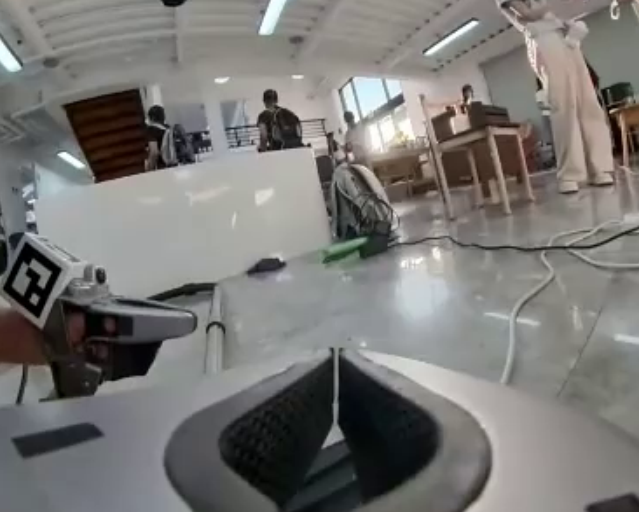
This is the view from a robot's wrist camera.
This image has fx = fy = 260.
Give me the depth of the surface at (248, 161).
around 1.28 m

Give me the depth of the surface at (240, 23).
around 2.70 m

Give me the depth of the surface at (229, 208).
around 1.26 m

Give me the depth of the surface at (571, 159).
around 1.02 m

Give me the depth of the surface at (379, 105).
around 4.39 m

